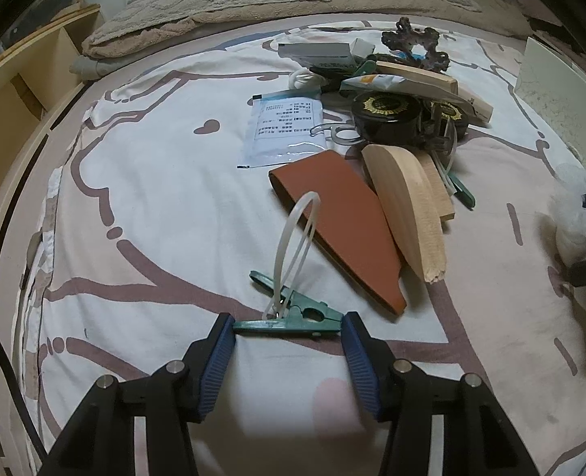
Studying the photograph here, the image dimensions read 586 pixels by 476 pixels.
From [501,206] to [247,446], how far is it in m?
0.21

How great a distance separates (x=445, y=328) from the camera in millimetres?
105

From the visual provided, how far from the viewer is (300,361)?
0.11m

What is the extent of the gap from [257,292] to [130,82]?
0.38m

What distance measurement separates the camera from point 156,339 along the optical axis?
11.5 centimetres

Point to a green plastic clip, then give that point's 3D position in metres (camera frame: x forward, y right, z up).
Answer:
[297,322], at (0.113, 0.002, -0.040)

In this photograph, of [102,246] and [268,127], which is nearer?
[102,246]

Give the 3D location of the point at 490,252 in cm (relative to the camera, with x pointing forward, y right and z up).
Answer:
(11.9, 12.2, -0.6)

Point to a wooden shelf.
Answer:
(24, 66)

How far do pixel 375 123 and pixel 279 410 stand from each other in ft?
0.54

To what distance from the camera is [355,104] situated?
150mm

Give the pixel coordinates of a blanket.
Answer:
(247, 1)

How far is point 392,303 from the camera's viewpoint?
110mm

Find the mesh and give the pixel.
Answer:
(573,217)

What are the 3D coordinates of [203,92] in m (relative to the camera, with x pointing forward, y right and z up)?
(0.246, -0.102, 0.173)

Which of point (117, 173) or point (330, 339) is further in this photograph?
point (117, 173)

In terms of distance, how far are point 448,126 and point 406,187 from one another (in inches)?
3.25

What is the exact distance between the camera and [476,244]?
123 mm

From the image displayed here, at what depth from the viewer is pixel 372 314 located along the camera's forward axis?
11.5 cm

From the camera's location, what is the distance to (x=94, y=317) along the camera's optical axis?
116 mm

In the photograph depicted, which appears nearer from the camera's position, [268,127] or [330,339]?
[330,339]

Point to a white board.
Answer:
(561,95)
